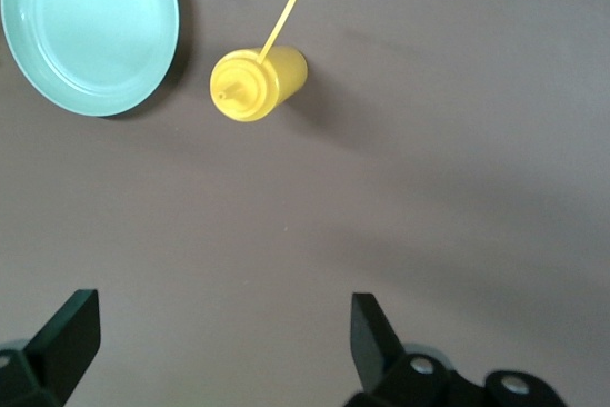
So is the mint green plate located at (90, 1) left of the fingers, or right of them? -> left
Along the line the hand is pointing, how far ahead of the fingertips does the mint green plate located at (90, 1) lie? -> roughly 0.301 metres
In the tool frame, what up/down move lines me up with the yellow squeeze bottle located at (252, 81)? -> 0.087 metres up
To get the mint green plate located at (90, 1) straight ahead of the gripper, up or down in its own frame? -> up
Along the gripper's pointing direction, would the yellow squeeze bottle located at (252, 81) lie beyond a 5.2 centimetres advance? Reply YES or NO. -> YES
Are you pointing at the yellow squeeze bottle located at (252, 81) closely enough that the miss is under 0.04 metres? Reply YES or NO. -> NO
